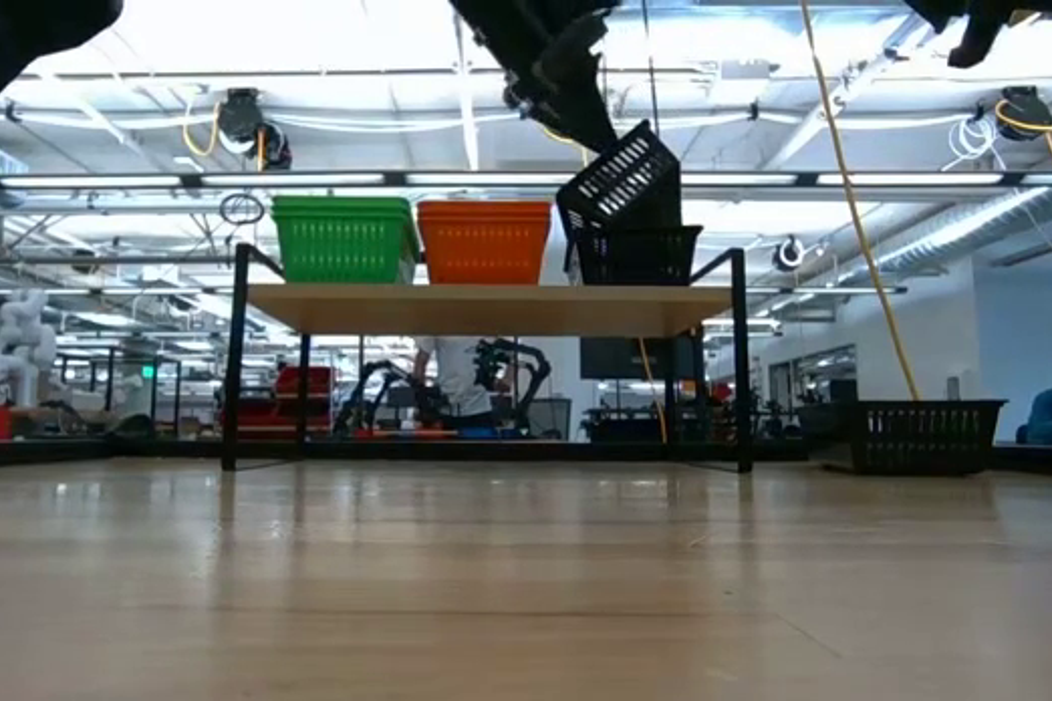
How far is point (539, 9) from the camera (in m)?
0.522
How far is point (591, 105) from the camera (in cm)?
53.9
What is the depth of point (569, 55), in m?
0.467
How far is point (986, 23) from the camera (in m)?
0.453
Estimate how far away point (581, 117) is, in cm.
54.0
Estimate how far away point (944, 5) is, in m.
0.436
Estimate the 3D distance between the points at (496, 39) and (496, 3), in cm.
2.6
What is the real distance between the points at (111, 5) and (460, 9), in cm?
25.3
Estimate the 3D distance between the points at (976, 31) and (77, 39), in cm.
64.3
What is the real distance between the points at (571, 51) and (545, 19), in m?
0.080
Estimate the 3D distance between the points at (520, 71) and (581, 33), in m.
0.078
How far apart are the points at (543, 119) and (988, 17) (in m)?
0.328
